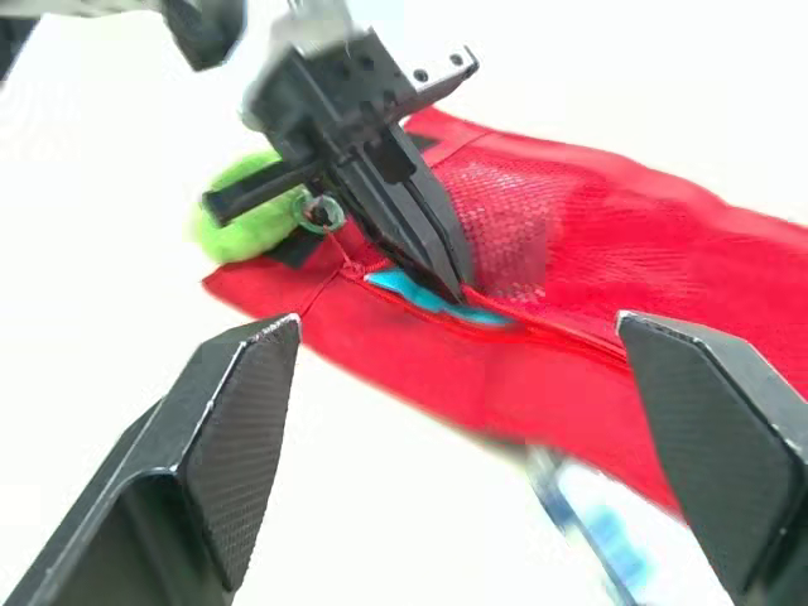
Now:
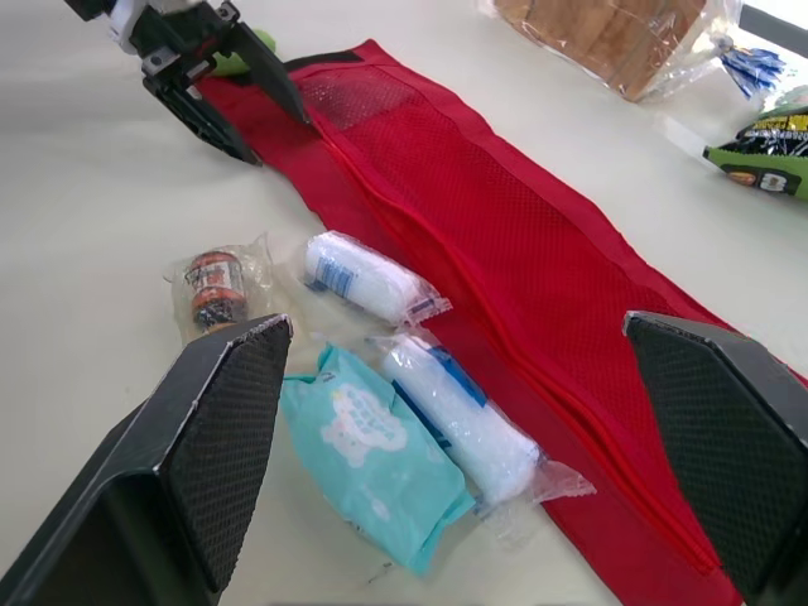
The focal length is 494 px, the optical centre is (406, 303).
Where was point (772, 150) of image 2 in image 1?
out of view
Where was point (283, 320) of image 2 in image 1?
on the gripper
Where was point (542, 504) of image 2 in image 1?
out of view
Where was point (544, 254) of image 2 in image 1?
out of view
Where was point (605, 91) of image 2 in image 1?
out of view
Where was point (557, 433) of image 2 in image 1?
out of view
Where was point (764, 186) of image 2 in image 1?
out of view
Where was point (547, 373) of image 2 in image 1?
out of view
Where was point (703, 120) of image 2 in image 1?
out of view
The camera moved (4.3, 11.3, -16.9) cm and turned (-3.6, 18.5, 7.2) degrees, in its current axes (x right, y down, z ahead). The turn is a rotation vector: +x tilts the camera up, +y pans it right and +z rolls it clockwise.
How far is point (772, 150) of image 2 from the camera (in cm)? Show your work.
Match in image 1: out of view, so can't triangulate
Depth ≈ 38.6 cm
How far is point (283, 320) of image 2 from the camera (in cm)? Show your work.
Match in image 1: it moves with the camera, so can't triangulate
Depth ≈ 9.9 cm
